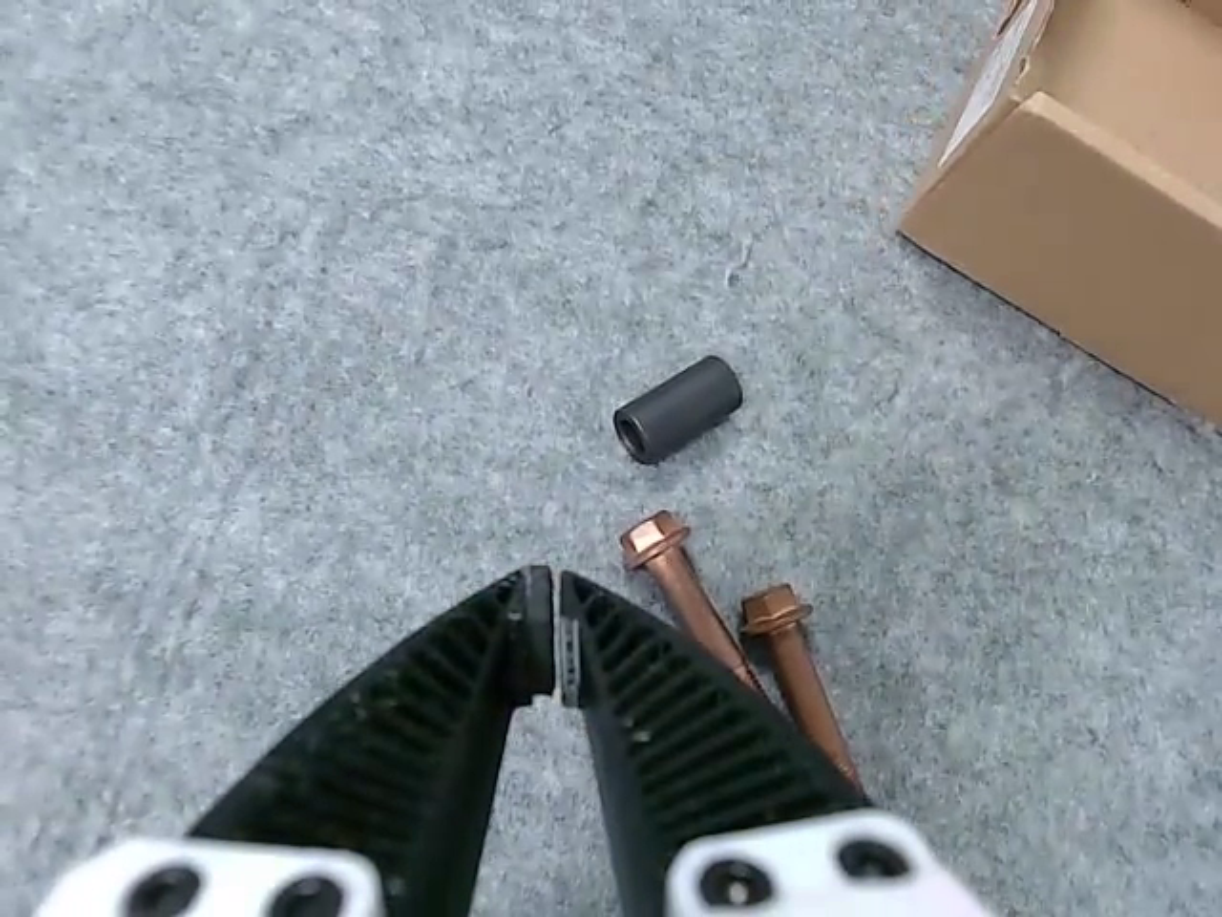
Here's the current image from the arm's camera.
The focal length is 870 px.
The real-world width of the sleeve at (676, 407) is close to 2 centimeters.
The estimate for the length of the sleeve at (676, 407) is 4 centimeters.
The range from the camera to the bolts at (690, 595) is 22 centimeters.
The camera sees the sleeve at (676, 407) at a depth of 23 centimeters.
